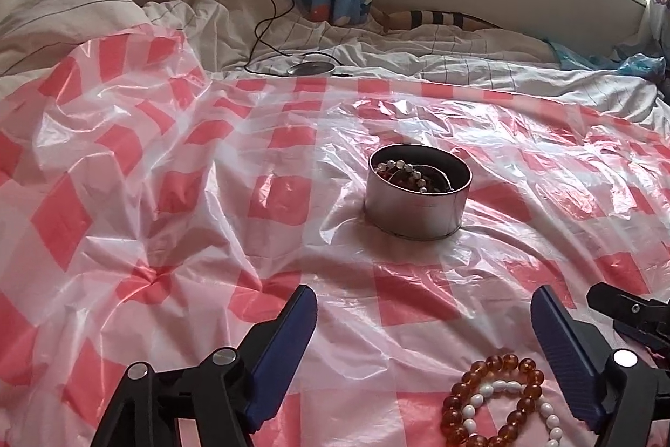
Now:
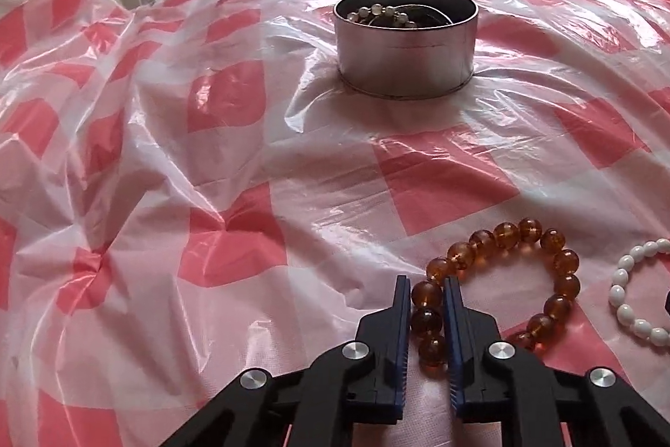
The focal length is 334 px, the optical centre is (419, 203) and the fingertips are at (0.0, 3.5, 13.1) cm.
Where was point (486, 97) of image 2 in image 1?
[461, 248]
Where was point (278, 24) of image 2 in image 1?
[327, 151]
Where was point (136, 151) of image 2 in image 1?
[207, 215]
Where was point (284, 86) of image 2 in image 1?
[323, 205]
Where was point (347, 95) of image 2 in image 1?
[365, 225]
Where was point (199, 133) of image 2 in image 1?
[256, 219]
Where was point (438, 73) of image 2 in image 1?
[430, 225]
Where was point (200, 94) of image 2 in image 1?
[262, 191]
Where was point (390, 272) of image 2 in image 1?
[365, 342]
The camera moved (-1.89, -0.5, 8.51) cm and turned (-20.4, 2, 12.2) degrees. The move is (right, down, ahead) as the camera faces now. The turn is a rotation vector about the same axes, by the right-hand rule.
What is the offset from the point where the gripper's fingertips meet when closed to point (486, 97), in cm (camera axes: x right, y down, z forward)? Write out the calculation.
Match in image 1: (461, 248)
Lens distortion: too large to triangulate
Depth ≈ 19.8 cm
Right of the camera ≈ 4.1 cm
Down from the camera ≈ -6.6 cm
From the fingertips = (right, down, depth) − fingertips = (4.1, -6.6, 19.8) − (0.0, 3.5, 13.1) = (4.1, -10.1, 6.7) cm
Would the fingertips close on that exact spot? no
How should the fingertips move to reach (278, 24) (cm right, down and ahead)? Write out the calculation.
Match in image 1: (327, 151)
Lens distortion: too large to triangulate
Depth ≈ 23.1 cm
Right of the camera ≈ -11.8 cm
Down from the camera ≈ -14.9 cm
From the fingertips = (right, down, depth) − fingertips = (-11.8, -14.9, 23.1) − (0.0, 3.5, 13.1) = (-11.8, -18.4, 10.0) cm
Would the fingertips close on that exact spot? no
